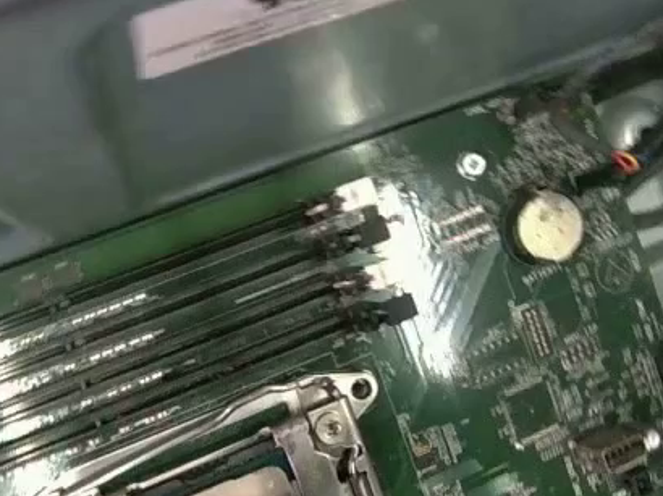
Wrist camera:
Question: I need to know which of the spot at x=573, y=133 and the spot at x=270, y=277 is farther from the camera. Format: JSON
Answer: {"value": "spot at x=573, y=133"}

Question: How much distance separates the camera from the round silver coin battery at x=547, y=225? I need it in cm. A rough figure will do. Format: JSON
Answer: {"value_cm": 19}

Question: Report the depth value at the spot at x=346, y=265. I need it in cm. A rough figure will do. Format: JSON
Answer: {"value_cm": 17}

